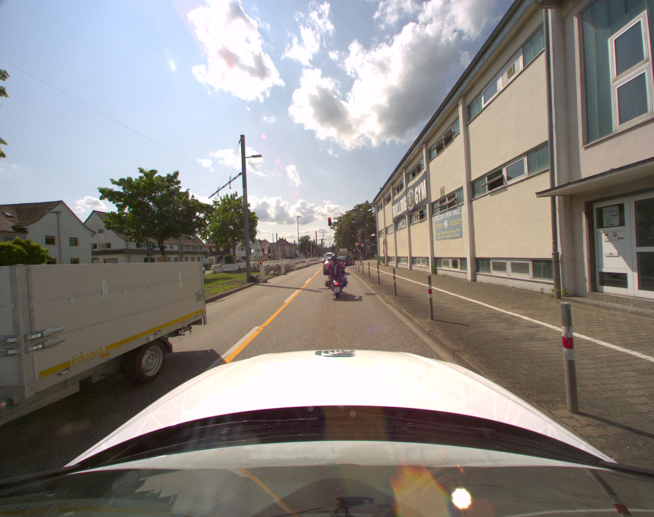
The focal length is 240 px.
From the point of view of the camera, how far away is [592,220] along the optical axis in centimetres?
571

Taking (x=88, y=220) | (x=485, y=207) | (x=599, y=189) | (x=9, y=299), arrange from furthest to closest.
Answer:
1. (x=88, y=220)
2. (x=485, y=207)
3. (x=599, y=189)
4. (x=9, y=299)

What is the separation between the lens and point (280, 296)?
9.88 metres

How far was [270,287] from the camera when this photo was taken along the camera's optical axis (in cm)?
1345

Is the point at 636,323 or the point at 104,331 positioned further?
the point at 636,323

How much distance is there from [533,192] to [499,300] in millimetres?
3455

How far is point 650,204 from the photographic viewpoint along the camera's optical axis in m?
5.87

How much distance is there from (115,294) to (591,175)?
362 inches

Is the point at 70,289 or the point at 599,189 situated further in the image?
the point at 599,189

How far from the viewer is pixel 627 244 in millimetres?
5774

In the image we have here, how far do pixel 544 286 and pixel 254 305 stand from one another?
8.99m

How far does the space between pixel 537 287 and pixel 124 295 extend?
962 centimetres

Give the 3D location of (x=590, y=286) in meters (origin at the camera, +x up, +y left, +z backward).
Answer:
(-0.69, -6.14, -5.80)

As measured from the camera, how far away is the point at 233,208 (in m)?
36.5

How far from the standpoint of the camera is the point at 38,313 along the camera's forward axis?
244 cm

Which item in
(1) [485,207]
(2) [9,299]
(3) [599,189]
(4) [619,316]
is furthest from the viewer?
(1) [485,207]

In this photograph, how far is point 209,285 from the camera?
15.1 ft

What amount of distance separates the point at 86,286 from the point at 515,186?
1034cm

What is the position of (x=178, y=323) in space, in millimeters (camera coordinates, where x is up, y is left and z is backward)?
(-975, 2279, -3635)

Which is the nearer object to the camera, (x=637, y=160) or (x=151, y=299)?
(x=151, y=299)

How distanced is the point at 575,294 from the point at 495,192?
13.9 feet

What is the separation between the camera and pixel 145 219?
20.7m

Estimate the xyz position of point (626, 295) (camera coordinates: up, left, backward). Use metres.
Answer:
(-0.79, -6.19, -5.13)
